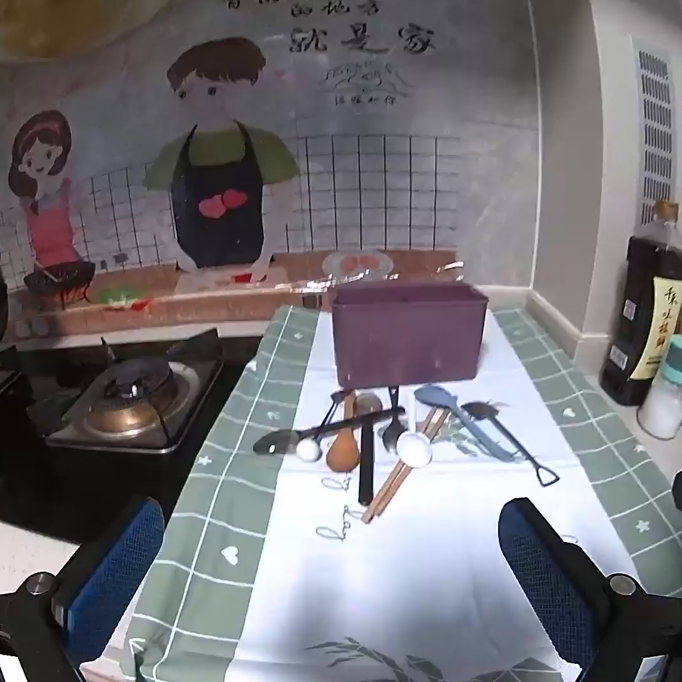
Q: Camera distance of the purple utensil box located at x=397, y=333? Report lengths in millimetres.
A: Roughly 450 millimetres from the viewpoint.
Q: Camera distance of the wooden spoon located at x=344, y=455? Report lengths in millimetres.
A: Roughly 373 millimetres from the viewpoint.
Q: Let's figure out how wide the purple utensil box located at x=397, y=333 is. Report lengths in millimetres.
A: I'd say 182 millimetres.
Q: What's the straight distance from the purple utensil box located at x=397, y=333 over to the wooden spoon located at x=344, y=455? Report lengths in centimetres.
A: The distance is about 16.1 centimetres.
